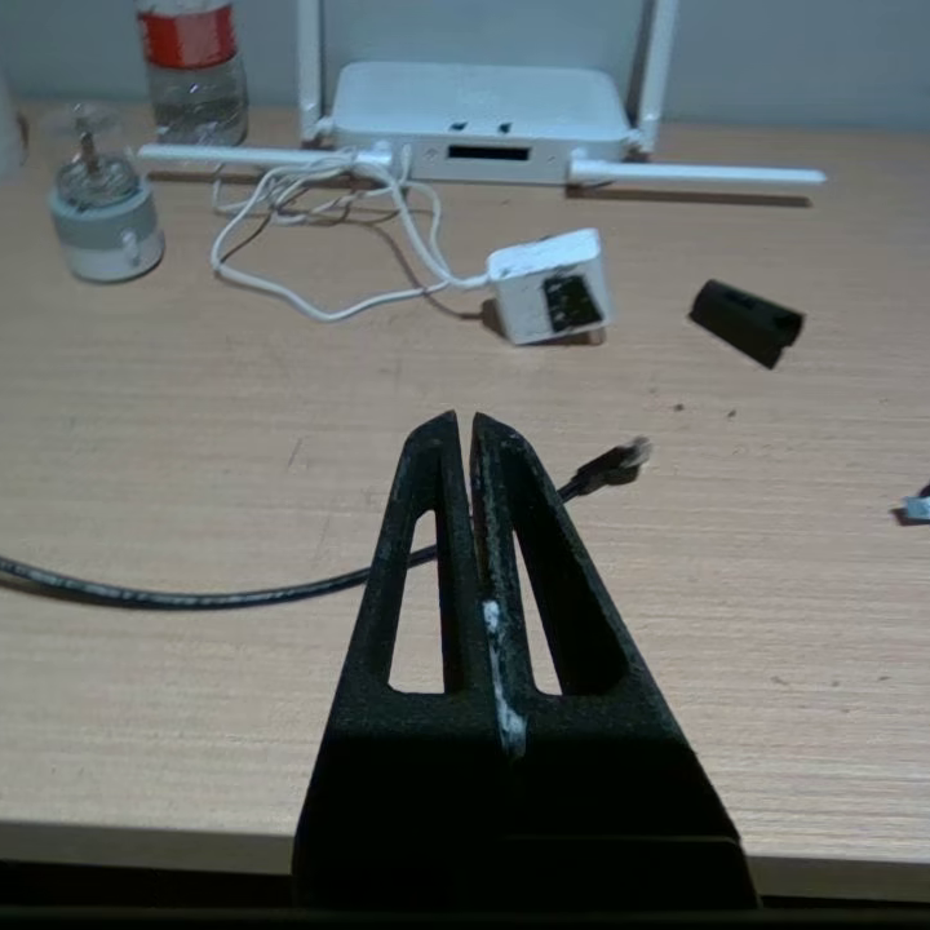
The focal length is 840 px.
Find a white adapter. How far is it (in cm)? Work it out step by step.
Position in the image: (549, 282)
Opposite edges: (496, 302), (604, 275)
Apparent size = √((604 - 496)² + (302 - 275)²) = 111 px
Real size ≈ 5.7 cm
Distance from the camera = focal length × real size / apparent size = 840 × 5.7 / 111 = 43.1 cm
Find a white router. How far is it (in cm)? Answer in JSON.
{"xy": [491, 124], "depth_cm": 56.2}
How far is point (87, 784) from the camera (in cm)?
27.9
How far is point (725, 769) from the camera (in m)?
0.291
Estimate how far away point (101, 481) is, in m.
0.373
